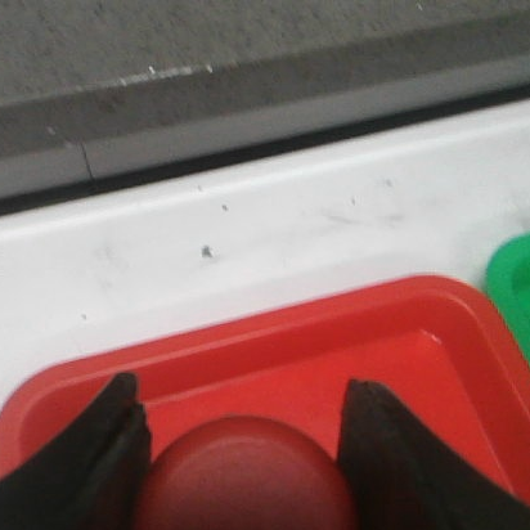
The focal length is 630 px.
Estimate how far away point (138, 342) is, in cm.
34.9
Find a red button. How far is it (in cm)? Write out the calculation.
Pixel: (246, 517)
Endpoints: (135, 517), (354, 517)
Apparent size = 354 − 135 = 219 px
True size ≈ 3.5 cm
Depth = focal length × true size ÷ apparent size = 630 × 3.5 ÷ 219 = 10.1 cm
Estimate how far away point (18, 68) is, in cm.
32.2
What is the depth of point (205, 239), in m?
0.39
